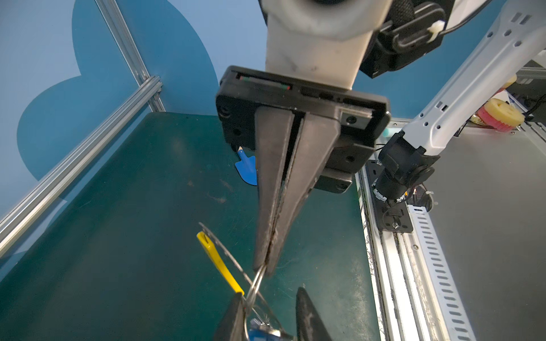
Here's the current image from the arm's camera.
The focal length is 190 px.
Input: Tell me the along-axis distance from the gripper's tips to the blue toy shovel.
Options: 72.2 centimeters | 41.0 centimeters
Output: 41.0 centimeters
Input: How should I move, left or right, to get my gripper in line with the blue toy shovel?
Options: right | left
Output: left
